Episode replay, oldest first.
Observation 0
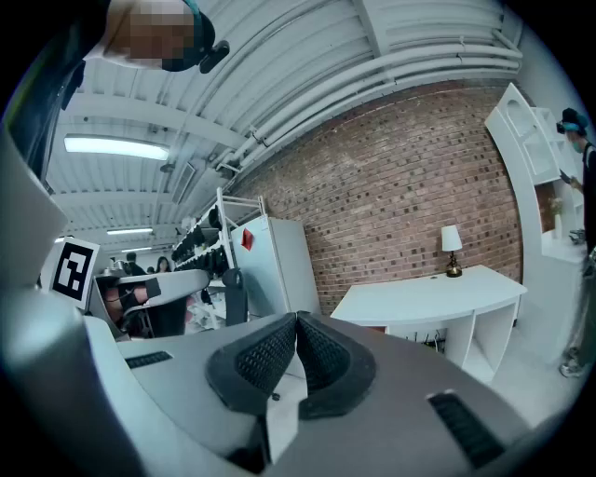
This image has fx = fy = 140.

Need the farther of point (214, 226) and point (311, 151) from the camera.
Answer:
point (311, 151)
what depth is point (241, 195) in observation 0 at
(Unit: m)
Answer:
2.11
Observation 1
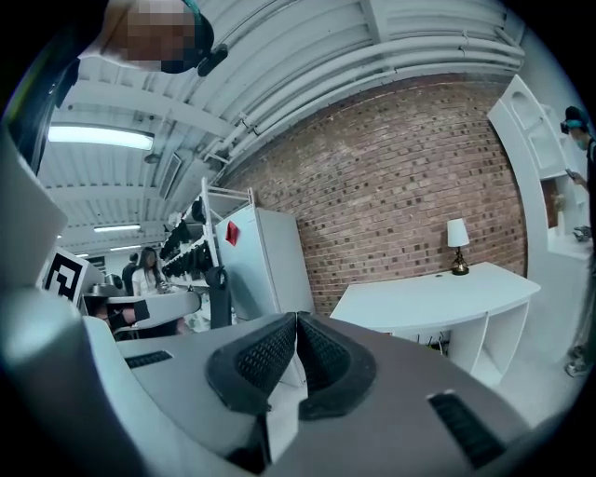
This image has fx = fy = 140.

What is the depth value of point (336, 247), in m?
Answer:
1.24
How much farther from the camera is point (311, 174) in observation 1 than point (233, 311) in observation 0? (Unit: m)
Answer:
0.27
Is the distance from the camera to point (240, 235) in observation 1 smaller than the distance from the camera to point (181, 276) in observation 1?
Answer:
Yep
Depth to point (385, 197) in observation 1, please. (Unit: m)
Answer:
1.01
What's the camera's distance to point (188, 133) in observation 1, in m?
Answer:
1.28
